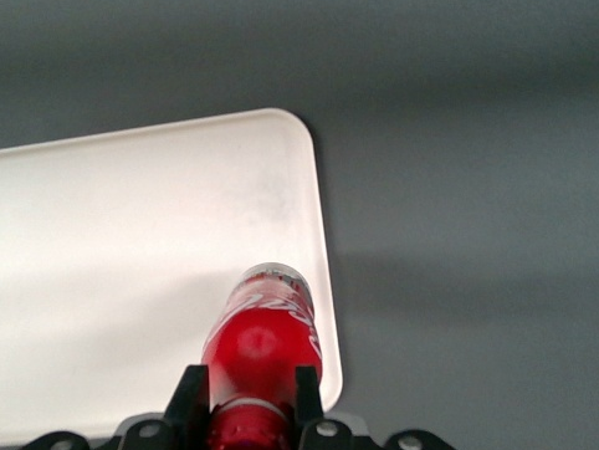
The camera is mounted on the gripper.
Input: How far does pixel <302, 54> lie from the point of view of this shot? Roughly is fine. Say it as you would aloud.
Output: Three hundred eighty-nine millimetres
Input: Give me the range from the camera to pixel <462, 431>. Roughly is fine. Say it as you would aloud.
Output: Four hundred twenty-nine millimetres
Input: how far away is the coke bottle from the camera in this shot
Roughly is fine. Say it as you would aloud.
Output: One hundred sixty-seven millimetres
